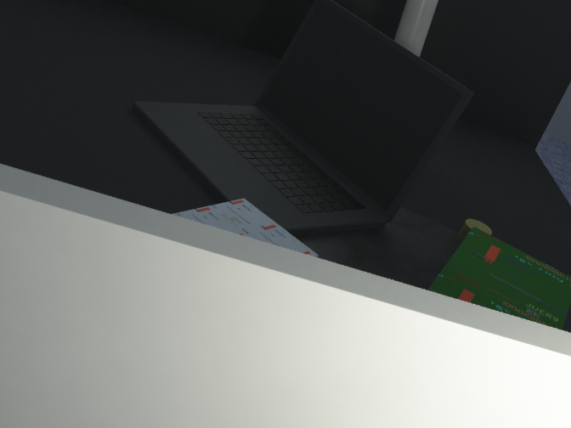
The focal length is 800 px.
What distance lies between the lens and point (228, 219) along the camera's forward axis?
0.83m

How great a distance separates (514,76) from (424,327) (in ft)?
4.29

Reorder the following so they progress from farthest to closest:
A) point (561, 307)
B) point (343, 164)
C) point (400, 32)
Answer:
point (400, 32), point (343, 164), point (561, 307)

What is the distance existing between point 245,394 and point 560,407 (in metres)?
0.14

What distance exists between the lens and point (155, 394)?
0.35 m

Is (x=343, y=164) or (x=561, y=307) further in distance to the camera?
(x=343, y=164)

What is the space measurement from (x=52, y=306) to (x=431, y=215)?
863mm

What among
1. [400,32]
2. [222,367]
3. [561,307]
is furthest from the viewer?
[400,32]

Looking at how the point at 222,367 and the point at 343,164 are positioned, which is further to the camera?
the point at 343,164

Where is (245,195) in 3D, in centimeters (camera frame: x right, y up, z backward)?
(-4.9, 2.2, -97.5)

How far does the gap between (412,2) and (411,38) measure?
0.06 m

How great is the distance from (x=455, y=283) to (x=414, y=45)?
1.641ft

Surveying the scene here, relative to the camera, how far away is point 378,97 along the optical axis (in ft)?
3.57

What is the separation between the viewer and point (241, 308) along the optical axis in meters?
0.33

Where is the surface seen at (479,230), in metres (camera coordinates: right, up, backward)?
(0.260, -0.022, -1.062)

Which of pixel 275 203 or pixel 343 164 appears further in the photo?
pixel 343 164

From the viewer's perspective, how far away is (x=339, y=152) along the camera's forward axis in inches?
44.01

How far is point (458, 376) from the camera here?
0.35 meters

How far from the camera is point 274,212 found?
0.96 meters

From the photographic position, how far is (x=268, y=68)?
1.47 m

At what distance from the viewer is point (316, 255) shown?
2.696 feet

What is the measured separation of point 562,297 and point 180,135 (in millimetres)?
529

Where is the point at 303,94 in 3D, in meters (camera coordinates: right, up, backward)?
(0.027, 0.176, -1.180)
